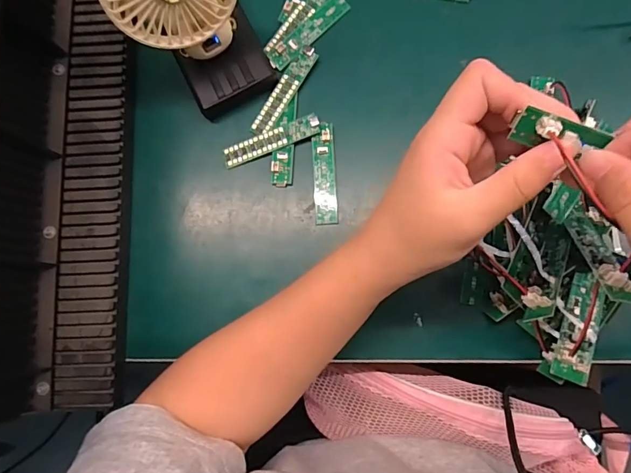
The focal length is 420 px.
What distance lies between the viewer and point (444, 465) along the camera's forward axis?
325mm

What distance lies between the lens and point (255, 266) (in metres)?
0.342

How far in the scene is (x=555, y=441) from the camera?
1.120ft

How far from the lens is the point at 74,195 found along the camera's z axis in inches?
13.47

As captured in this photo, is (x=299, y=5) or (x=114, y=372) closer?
(x=114, y=372)

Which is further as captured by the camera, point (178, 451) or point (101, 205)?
point (101, 205)

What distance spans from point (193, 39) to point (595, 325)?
0.348 metres

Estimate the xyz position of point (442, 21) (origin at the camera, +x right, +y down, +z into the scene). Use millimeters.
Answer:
(108, -181, 354)

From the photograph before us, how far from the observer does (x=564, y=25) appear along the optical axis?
0.345 m

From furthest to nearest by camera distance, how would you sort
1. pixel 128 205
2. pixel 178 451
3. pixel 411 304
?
pixel 128 205, pixel 411 304, pixel 178 451

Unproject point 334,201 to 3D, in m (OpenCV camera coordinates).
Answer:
(0.015, -0.028, 0.339)

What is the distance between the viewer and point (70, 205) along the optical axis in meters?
0.342

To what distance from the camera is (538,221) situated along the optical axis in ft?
0.931

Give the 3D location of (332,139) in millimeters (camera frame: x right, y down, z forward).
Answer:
(14, -79, 346)

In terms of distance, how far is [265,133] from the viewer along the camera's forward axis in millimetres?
353

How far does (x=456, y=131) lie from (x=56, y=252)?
0.306m

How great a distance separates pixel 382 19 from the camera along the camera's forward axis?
36.0 centimetres

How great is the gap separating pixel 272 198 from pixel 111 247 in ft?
0.431

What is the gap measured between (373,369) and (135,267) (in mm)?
215

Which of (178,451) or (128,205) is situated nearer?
(178,451)

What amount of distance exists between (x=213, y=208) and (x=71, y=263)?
116 millimetres

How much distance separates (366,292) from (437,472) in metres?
0.184

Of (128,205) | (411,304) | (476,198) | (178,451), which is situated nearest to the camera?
(476,198)
